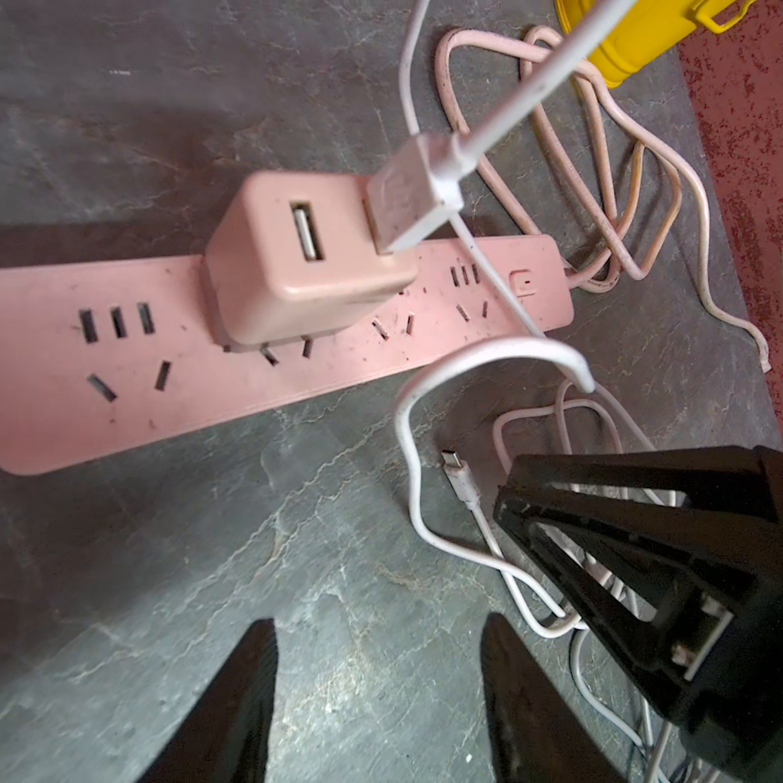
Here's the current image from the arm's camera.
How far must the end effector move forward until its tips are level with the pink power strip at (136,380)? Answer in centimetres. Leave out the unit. 3.7
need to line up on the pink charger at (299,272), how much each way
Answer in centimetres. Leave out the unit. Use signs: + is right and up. (-1.6, 6.7)
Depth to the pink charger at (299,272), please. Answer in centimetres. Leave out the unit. 8.9
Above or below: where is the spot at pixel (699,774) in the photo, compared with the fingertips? below
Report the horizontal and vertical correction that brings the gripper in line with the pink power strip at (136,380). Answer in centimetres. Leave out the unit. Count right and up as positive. (-6.0, 4.0)
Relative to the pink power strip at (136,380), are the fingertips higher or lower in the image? lower
